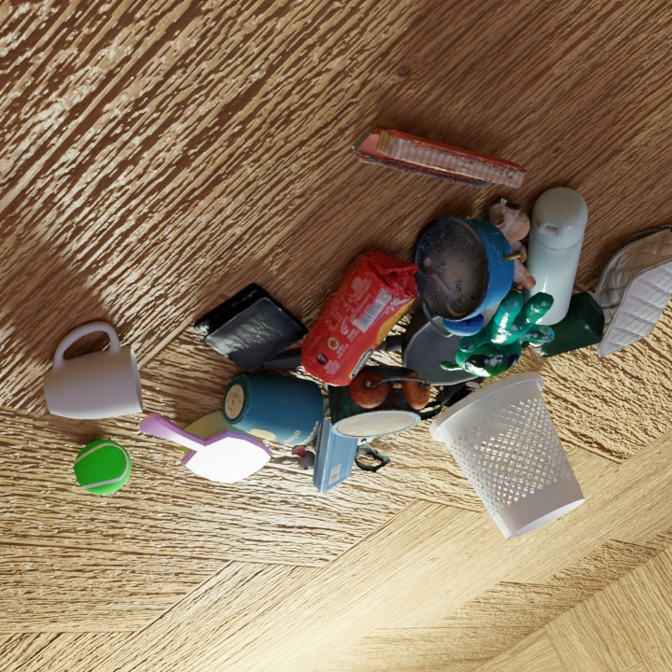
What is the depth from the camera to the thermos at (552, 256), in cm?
106.9
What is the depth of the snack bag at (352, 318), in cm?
98.1
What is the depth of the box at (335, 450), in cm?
122.2
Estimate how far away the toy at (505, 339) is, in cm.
106.6
